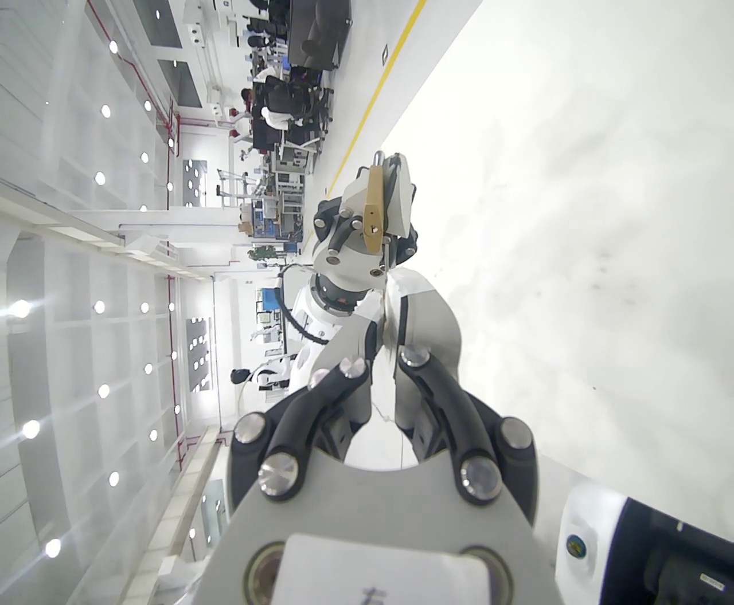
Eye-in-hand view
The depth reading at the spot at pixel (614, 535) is 0.47 m.
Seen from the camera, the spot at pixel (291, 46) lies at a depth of 3.24 m.
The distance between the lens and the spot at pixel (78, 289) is 3.44 m.
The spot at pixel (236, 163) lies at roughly 6.20 m from the camera.
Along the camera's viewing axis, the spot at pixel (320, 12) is 2.87 m out.
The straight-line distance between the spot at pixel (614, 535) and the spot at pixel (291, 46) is 4.68 m.
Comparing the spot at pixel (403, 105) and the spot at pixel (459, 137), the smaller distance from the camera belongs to the spot at pixel (459, 137).
